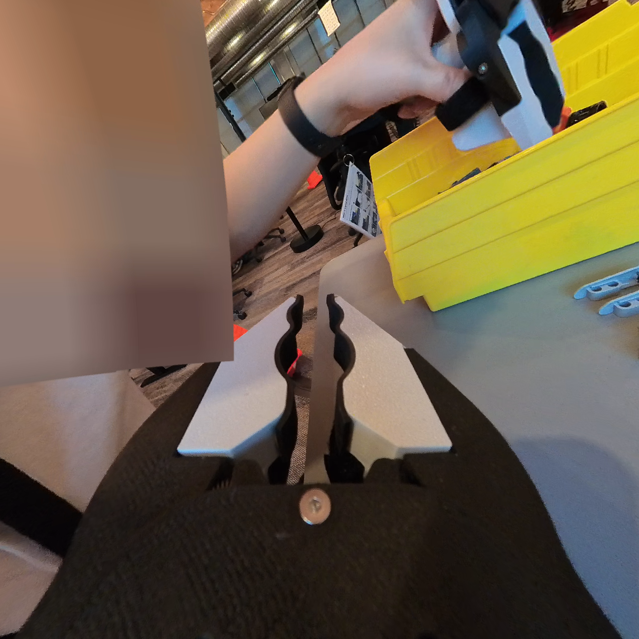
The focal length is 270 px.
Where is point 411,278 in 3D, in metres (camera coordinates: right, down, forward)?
(0.072, -0.032, 0.211)

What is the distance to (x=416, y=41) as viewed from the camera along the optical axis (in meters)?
0.196

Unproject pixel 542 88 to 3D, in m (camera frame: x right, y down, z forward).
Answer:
(0.186, -0.192, 0.223)

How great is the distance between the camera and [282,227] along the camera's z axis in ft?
12.555

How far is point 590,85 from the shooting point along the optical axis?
0.881 ft

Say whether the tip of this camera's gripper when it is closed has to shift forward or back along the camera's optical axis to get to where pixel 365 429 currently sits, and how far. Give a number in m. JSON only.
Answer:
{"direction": "back", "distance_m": 0.085}

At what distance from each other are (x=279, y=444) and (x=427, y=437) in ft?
0.126

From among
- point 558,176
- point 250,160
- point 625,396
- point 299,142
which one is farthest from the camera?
point 250,160

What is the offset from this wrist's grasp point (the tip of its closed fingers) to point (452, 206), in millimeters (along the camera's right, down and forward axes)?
(85, -58, 16)

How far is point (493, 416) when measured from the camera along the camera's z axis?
0.520ft

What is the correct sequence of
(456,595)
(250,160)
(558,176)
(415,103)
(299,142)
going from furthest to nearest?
(250,160) > (299,142) > (415,103) > (558,176) > (456,595)

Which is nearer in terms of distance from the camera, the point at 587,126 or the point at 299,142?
the point at 587,126

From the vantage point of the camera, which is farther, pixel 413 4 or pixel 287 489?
pixel 413 4

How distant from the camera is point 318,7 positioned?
16.035 feet

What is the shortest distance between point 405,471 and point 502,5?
0.907 ft

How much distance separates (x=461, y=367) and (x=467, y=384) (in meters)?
0.015

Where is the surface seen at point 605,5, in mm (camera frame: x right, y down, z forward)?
(2338, -2572, 2194)

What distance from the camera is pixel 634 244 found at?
0.610 ft

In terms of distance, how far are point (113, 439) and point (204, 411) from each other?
0.206 meters

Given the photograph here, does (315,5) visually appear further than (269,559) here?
Yes

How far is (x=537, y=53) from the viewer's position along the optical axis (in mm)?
207

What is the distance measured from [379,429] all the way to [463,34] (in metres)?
0.248

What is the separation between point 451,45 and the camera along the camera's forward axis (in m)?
0.196

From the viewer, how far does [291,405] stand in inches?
2.93

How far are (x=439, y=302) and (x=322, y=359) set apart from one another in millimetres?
124

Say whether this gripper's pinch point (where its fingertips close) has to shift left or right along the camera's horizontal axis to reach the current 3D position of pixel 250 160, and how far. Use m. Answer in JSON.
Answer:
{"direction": "left", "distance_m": 0.074}

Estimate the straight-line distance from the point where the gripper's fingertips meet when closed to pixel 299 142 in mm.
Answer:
204
